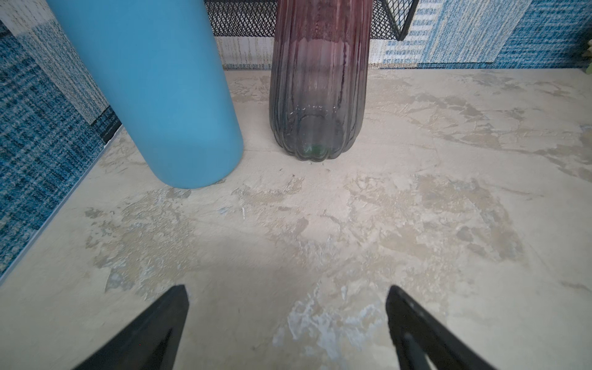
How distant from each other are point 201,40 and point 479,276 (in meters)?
0.257

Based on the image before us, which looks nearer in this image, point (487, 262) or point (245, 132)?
point (487, 262)

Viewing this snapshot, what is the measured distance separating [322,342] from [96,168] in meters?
0.277

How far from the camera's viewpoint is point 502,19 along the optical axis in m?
0.318

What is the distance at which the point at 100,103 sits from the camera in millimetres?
324

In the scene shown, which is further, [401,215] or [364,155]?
[364,155]

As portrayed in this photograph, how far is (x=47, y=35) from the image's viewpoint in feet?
0.827

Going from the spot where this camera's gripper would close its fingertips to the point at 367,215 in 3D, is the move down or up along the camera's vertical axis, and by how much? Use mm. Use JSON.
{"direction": "up", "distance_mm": 20}

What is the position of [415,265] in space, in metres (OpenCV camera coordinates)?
(0.100, 0.063, 0.161)

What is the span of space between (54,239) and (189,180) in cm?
12.4

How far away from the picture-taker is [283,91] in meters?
0.187

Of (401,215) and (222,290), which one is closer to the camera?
(222,290)

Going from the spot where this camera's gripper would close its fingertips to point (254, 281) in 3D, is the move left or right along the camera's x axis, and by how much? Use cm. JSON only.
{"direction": "left", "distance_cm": 2.4}

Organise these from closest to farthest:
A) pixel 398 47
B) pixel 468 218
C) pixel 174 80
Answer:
1. pixel 174 80
2. pixel 468 218
3. pixel 398 47

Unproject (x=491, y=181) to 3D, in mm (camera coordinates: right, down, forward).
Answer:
(204, 2, 204)

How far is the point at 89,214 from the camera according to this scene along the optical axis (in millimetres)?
196

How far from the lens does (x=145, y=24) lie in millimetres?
112

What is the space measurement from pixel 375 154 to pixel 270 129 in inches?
4.98

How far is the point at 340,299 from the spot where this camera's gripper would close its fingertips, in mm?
73

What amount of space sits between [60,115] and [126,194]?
180mm

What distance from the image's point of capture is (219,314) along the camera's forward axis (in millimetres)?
146

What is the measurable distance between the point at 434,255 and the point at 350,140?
11.6 centimetres

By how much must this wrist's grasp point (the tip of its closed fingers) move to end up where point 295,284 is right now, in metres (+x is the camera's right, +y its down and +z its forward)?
(0.006, 0.023, 0.060)

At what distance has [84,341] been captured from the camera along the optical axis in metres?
0.139

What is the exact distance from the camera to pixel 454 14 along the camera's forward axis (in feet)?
1.026

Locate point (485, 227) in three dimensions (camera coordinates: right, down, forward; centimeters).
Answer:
(17.1, 3.8, 17.8)

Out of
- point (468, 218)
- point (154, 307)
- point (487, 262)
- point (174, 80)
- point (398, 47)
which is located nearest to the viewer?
point (154, 307)
